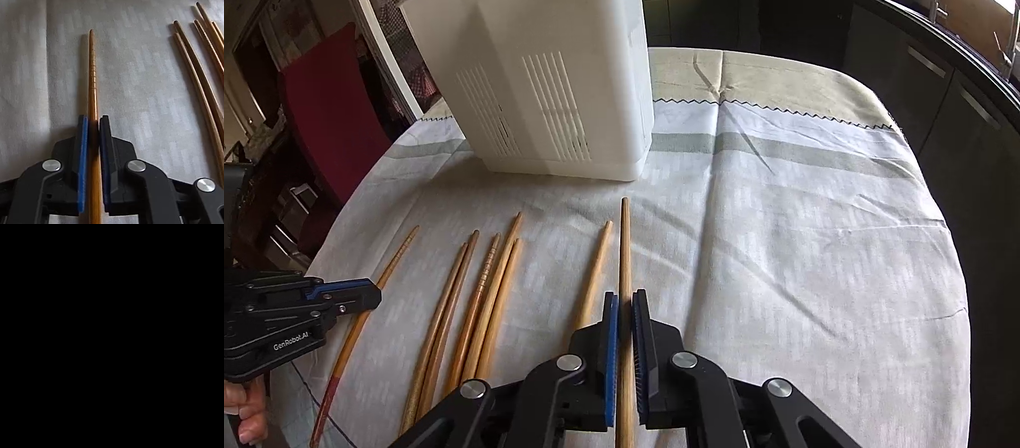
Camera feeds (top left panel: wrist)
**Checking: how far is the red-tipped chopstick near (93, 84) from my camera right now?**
13.6 cm

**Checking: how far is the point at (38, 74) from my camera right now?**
13.6 cm

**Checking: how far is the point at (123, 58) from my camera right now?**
14.7 cm

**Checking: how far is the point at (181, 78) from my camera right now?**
15.0 cm

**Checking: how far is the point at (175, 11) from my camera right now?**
16.3 cm

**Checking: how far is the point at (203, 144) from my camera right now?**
14.2 cm

